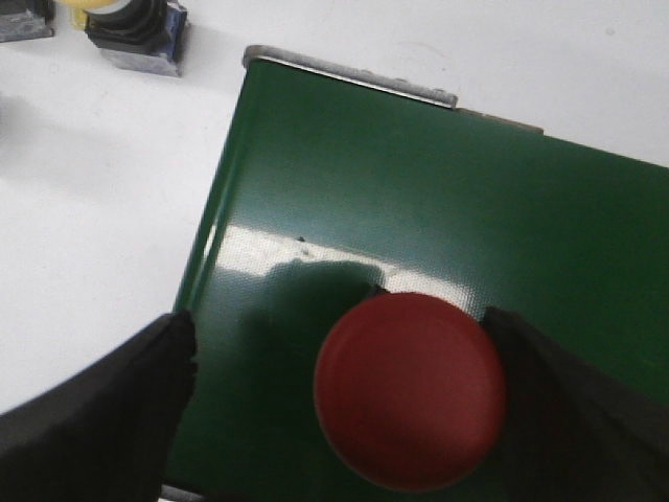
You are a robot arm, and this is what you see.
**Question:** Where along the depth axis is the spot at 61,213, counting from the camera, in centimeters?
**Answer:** 25.1 centimeters

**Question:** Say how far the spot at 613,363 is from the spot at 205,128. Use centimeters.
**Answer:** 20.3 centimeters

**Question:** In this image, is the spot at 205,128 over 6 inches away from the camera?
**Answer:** Yep

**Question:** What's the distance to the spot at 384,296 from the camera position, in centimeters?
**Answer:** 11.6 centimeters

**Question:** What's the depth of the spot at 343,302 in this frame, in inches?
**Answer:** 7.1 inches

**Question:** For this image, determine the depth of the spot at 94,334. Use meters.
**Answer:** 0.245 meters

